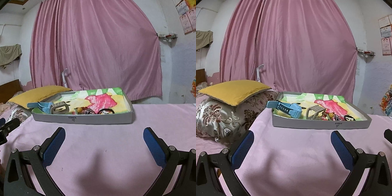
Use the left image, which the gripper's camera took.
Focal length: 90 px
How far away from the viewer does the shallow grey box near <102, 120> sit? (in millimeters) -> 237 millimeters
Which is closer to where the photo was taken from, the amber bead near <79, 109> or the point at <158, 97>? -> the amber bead near <79, 109>
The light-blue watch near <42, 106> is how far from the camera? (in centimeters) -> 29.0 centimeters
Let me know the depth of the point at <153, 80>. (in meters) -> 1.180 meters
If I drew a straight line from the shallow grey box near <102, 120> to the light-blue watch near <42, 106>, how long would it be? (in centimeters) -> 22.1 centimeters
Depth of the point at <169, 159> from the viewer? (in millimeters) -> 44 millimeters
